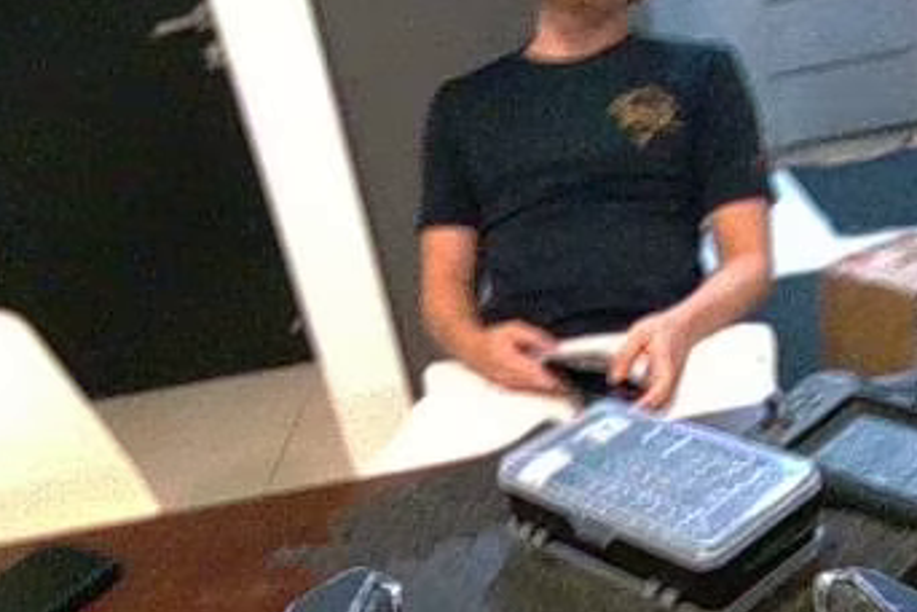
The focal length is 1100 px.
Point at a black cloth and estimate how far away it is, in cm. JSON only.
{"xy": [585, 167], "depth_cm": 127.2}
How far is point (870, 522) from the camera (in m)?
0.567
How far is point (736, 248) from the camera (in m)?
1.263
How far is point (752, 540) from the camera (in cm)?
50.6
